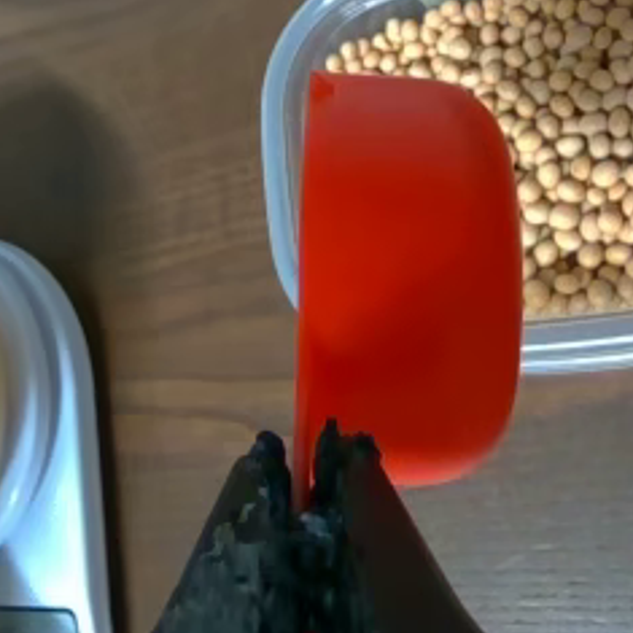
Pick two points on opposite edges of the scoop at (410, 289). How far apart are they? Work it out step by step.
Real span ≈ 2.6 cm
Edge pixels: (301, 286), (519, 292)
Span in pixels = √((519 − 301)² + (292 − 286)²) = 218 px
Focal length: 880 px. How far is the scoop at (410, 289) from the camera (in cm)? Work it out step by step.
Distance from the camera = focal length × real span ÷ span in pixels = 880 × 2.6 ÷ 218 = 10.5 cm
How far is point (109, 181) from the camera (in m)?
0.393
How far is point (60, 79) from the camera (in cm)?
41.9
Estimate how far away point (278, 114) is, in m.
0.262
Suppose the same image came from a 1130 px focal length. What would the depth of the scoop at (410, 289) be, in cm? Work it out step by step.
Distance from the camera = focal length × real span ÷ span in pixels = 1130 × 2.6 ÷ 218 = 13.5 cm
